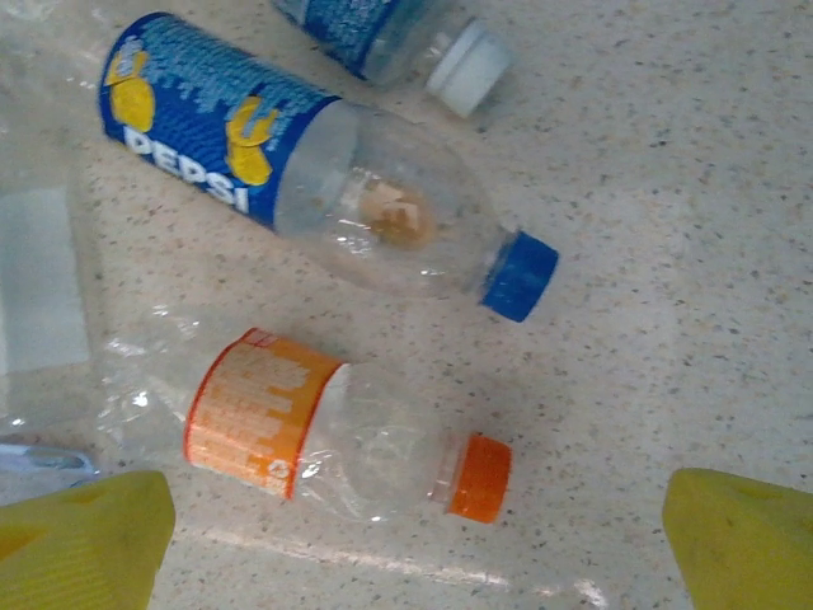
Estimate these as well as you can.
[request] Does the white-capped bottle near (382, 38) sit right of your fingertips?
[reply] No
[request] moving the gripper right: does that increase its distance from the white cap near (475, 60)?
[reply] No
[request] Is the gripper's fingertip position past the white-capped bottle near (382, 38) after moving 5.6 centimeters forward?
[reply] No
